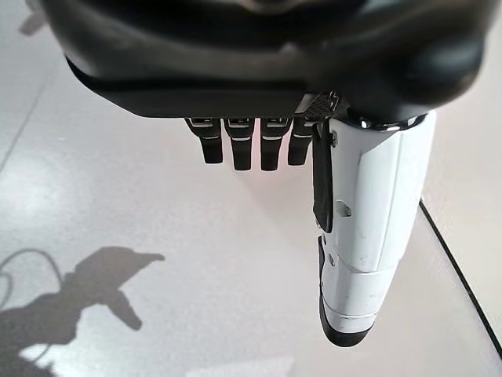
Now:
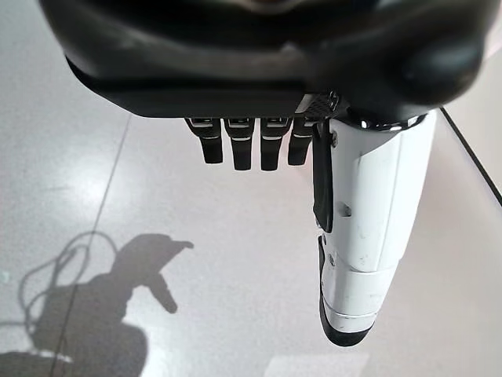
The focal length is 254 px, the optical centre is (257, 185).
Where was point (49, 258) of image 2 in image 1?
out of view
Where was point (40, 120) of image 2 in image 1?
out of view
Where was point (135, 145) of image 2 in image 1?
[36, 139]
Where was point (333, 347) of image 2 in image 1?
[256, 354]
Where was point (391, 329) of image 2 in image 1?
[316, 331]
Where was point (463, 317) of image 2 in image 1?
[382, 315]
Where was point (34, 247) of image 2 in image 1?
out of view
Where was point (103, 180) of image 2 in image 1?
out of view
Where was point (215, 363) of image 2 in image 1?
out of view
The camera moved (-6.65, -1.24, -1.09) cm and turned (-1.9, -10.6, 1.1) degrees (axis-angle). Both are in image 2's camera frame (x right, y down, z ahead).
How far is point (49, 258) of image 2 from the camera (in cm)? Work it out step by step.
In image 1: out of view, so can't triangulate
Depth by eye ≈ 46.5 cm
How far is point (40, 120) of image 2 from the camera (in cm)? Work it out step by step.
In image 1: out of view, so can't triangulate
Depth by eye ≈ 58.0 cm
